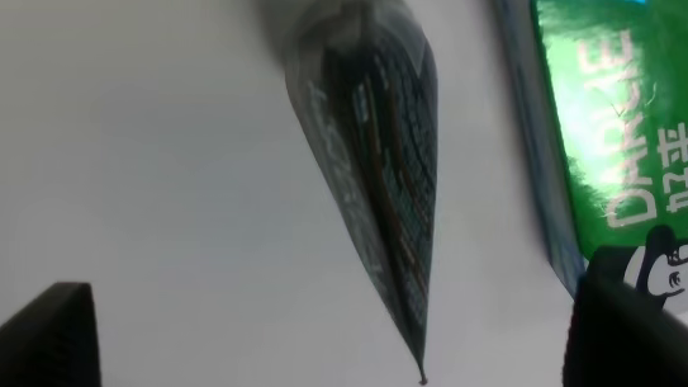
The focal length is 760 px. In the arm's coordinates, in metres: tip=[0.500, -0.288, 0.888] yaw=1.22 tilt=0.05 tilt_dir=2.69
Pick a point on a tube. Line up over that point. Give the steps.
Tube: pixel (378, 154)
Spot straight below the gripper: (337, 207)
Gap right in the image ≈ 0.009 m
Gap up in the image ≈ 0.013 m
Image right, in the arm's axes = (cos(yaw), sin(yaw)) = (cos(1.22), sin(1.22)) = (0.344, 0.939)
Image up, in the arm's axes = (-sin(yaw), cos(yaw)) = (-0.939, 0.344)
Move = gap right · image right + gap up · image up = 0.009 · (0.344, 0.939) + 0.013 · (-0.939, 0.344) = (-0.009, 0.013) m
Goal = tip + move = (0.500, -0.288) + (-0.009, 0.013) = (0.491, -0.275) m
Distance to move = √((-0.009)² + 0.013²) = 0.016 m
Lined up already (within 0.02 m)? 0.016 < 0.02, so yes
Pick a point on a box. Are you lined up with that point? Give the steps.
Box: pixel (599, 26)
Spot straight below the gripper: (337, 207)
Gap right in the image ≈ 0.078 m
Gap up in the image ≈ 0.025 m
Image right, in the arm's axes = (cos(yaw), sin(yaw)) = (cos(1.22), sin(1.22)) = (0.344, 0.939)
Image up, in the arm's axes = (-sin(yaw), cos(yaw)) = (-0.939, 0.344)
Move = gap right · image right + gap up · image up = 0.078 · (0.344, 0.939) + 0.025 · (-0.939, 0.344) = (0.003, 0.082) m
Goal = tip + move = (0.500, -0.288) + (0.003, 0.082) = (0.503, -0.206) m
Distance to move = √(0.003² + 0.082²) = 0.082 m
Lined up (within 0.02 m)? 0.082 ≥ 0.02, so no
